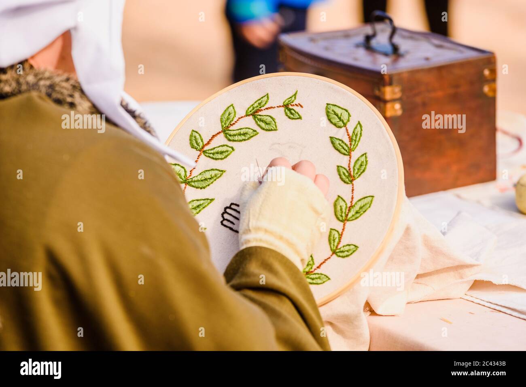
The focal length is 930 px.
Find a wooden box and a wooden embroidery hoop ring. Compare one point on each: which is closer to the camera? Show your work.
Wooden box: pixel (413, 96), depth ~ 146.1 cm
Wooden embroidery hoop ring: pixel (398, 158), depth ~ 96.8 cm
Compare the depths: 96.8 < 146.1
Answer: wooden embroidery hoop ring
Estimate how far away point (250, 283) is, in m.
0.83
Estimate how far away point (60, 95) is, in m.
0.80
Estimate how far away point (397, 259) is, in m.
1.03
